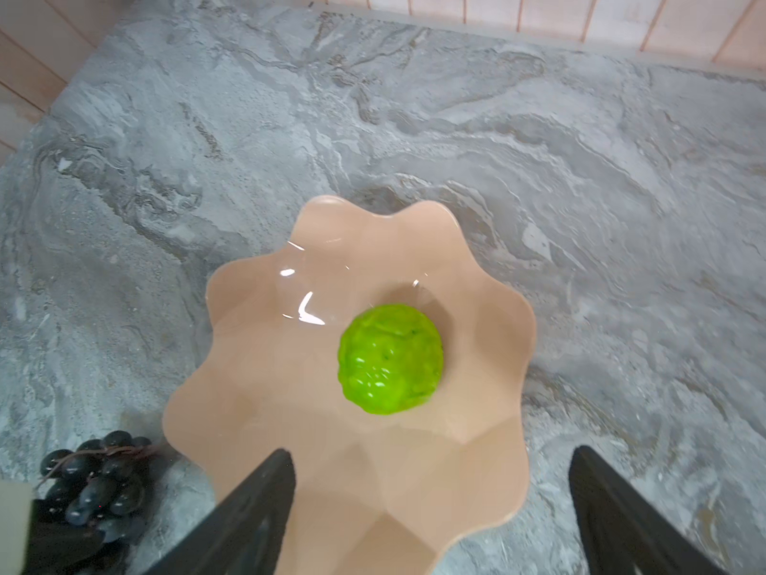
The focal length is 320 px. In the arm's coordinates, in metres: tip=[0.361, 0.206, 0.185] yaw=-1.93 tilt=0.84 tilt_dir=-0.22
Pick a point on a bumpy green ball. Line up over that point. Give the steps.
Bumpy green ball: at (392, 358)
Where the gripper would land: (457, 433)
Offset right in the image ≈ -0.034 m
Offset up in the image ≈ 0.043 m
Image right, in the arm's axes = (cos(yaw), sin(yaw)) = (cos(-1.93), sin(-1.93)) = (-0.352, -0.936)
Image up, in the arm's axes = (-sin(yaw), cos(yaw)) = (0.936, -0.352)
Move = offset right × image right + offset up × image up = -0.034 × (-0.352, -0.936) + 0.043 × (0.936, -0.352) = (0.052, 0.017) m
Target = tip + move = (0.361, 0.206) + (0.052, 0.017) = (0.413, 0.223) m
Distance to move = √(0.052² + 0.017²) = 0.055 m
Already lined up (within 0.02 m)? 0.055 ≥ 0.02, so no
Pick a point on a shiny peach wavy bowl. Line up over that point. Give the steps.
Shiny peach wavy bowl: at (414, 477)
Where the gripper would land: (457, 433)
Offset right in the image ≈ -0.031 m
Offset up in the image ≈ -0.026 m
Image right, in the arm's axes = (cos(yaw), sin(yaw)) = (cos(-1.93), sin(-1.93)) = (-0.352, -0.936)
Image up, in the arm's axes = (-sin(yaw), cos(yaw)) = (0.936, -0.352)
Move = offset right × image right + offset up × image up = -0.031 × (-0.352, -0.936) + (-0.026) × (0.936, -0.352) = (-0.013, 0.038) m
Target = tip + move = (0.361, 0.206) + (-0.013, 0.038) = (0.348, 0.244) m
Distance to move = √((-0.013)² + 0.038²) = 0.040 m
Already lined up (within 0.02 m)? 0.040 ≥ 0.02, so no
